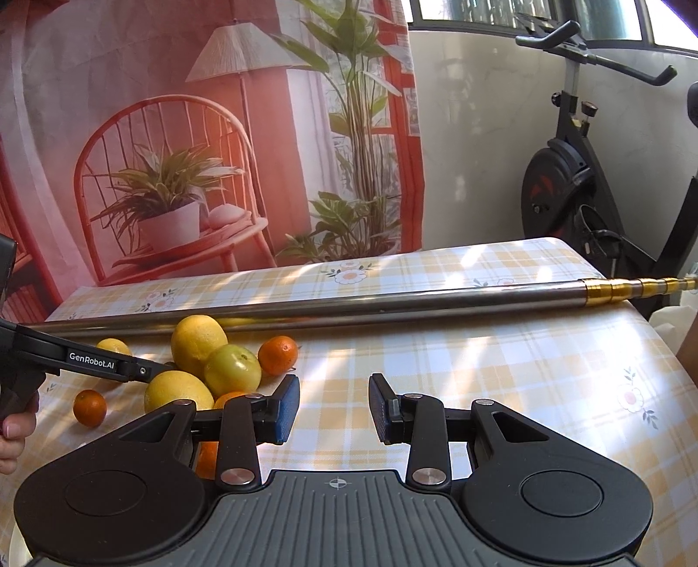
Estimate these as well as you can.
**Depth of pixel [384, 226] from the viewer? Roughly is fine. Reply in plain English.**
I'd estimate 916 mm.

**Which is closer to the camera if you compare the exercise bike at pixel [567, 174] and the small tangerine at pixel [89, 408]? Reply in plain English.**
The small tangerine is nearer the lens.

**Depth to pixel [416, 301], please. Roughly is fine. Reply in plain English.**
About 293 mm.

**Need to know if pixel [549, 347] is further from the camera than pixel [354, 261]. Return a boolean.**
false

**Tell me the distance from the viewpoint to pixel [244, 384]. Roughly is fine. Reply in plain English.**
Pixel [244, 384] sits about 237 mm away.

**distance from the exercise bike at pixel [567, 174] to the small tangerine at pixel [89, 408]? Roughly is fine. Reply in plain English.**
Around 1215 mm, point to point.

